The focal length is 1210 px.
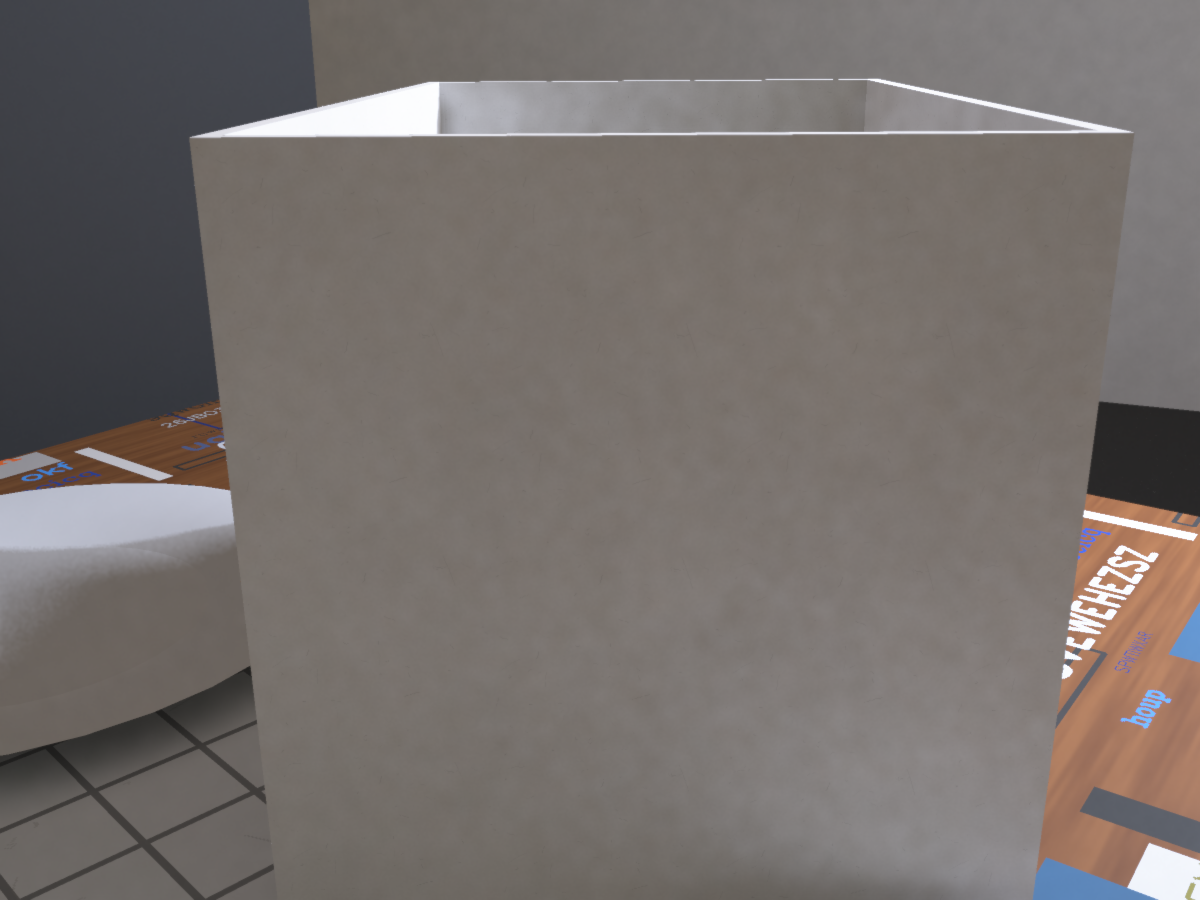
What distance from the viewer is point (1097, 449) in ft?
10.297

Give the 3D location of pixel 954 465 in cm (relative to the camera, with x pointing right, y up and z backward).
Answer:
(8.1, -0.4, -27.7)

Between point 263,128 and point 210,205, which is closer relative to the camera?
point 210,205

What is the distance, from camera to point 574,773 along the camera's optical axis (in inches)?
12.13

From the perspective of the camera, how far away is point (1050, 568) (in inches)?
11.20

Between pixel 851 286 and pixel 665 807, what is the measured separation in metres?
0.141

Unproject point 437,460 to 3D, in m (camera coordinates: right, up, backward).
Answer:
(-0.038, -0.002, -0.282)

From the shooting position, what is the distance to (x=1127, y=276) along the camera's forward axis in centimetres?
341.0

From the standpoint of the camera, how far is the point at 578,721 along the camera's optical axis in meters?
0.303

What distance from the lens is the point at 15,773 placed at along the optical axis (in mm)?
417

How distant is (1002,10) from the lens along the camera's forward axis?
3329 millimetres

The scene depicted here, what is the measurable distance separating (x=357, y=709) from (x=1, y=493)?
464 mm

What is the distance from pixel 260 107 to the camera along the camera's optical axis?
3.007 ft

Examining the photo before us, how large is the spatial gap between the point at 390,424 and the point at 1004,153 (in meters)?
0.147

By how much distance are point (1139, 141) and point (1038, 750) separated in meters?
3.415

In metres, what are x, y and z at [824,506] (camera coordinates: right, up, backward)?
(0.052, -0.013, -0.282)

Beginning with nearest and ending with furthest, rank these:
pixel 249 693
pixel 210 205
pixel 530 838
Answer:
1. pixel 210 205
2. pixel 530 838
3. pixel 249 693

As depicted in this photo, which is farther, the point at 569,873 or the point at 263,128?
the point at 569,873

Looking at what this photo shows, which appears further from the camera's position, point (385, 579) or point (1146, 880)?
point (1146, 880)

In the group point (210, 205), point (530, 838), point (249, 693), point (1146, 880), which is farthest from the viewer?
point (249, 693)

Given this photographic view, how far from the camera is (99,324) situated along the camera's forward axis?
84.3cm

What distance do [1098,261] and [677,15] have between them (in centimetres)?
365.9

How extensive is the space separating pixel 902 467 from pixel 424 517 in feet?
0.368
